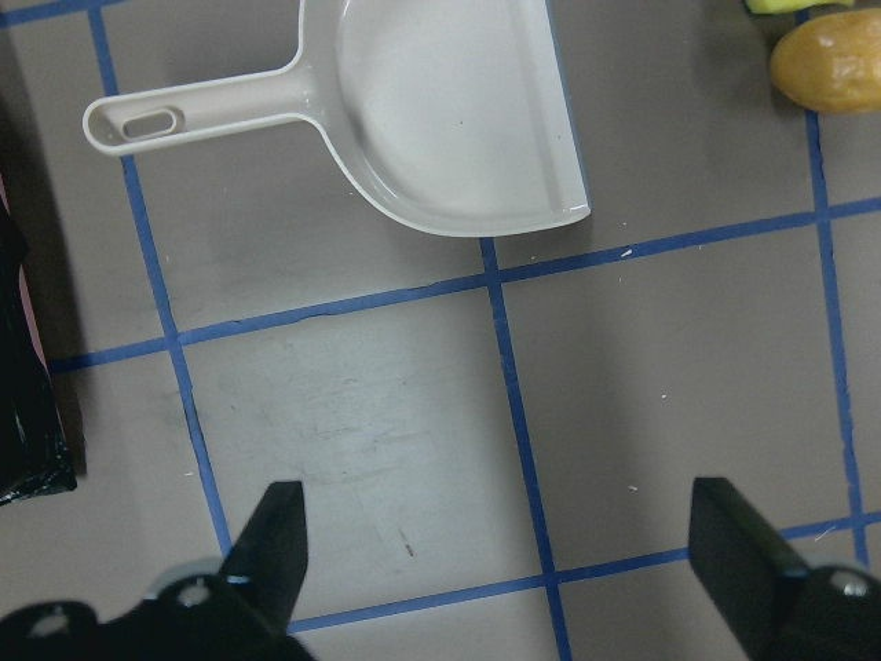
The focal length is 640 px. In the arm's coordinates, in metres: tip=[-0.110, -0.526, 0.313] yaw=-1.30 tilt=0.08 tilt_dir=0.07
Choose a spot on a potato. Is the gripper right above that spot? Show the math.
Potato: at (828, 61)
Spot straight below the gripper: (471, 327)
Gap right in the picture ~ 0.220 m
Gap up in the picture ~ 0.168 m
Picture right, in the arm's axes = (cos(yaw), sin(yaw)) = (cos(-1.30), sin(-1.30)) = (0.267, -0.964)
Picture up, in the arm's axes = (-sin(yaw), cos(yaw)) = (0.964, 0.267)
Move = gap right * picture right + gap up * picture up = 0.220 * (0.267, -0.964) + 0.168 * (0.964, 0.267) = (0.221, -0.167) m
Target = tip + move = (-0.110, -0.526) + (0.221, -0.167) = (0.111, -0.693) m
Distance to move = sqrt(0.221**2 + (-0.167)**2) = 0.277 m
Lined up (within 0.02 m)? 0.277 >= 0.02, so no
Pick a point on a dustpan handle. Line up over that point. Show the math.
Dustpan handle: at (135, 123)
Spot straight below the gripper: (471, 327)
Gap right in the picture ~ -0.200 m
Gap up in the picture ~ 0.133 m
Picture right, in the arm's axes = (cos(yaw), sin(yaw)) = (cos(-1.30), sin(-1.30)) = (0.267, -0.964)
Picture up, in the arm's axes = (-sin(yaw), cos(yaw)) = (0.964, 0.267)
Move = gap right * picture right + gap up * picture up = -0.200 * (0.267, -0.964) + 0.133 * (0.964, 0.267) = (0.075, 0.228) m
Target = tip + move = (-0.110, -0.526) + (0.075, 0.228) = (-0.035, -0.298) m
Distance to move = sqrt(0.075**2 + 0.228**2) = 0.240 m
Already lined up (within 0.02 m)? 0.240 >= 0.02, so no
